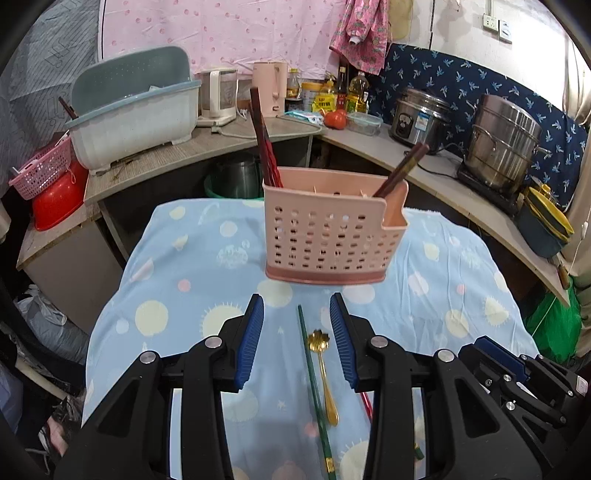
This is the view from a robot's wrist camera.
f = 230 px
How much more depth does the surface at (409, 261) have than the surface at (227, 298)? I need it in centimetres.
7 centimeters
which of the surface at (229, 308) and the surface at (382, 351) does the camera see from farther away
the surface at (229, 308)
How far does the surface at (280, 75) lie from the point of view of this shot? I need it in centimetres.
70 centimeters
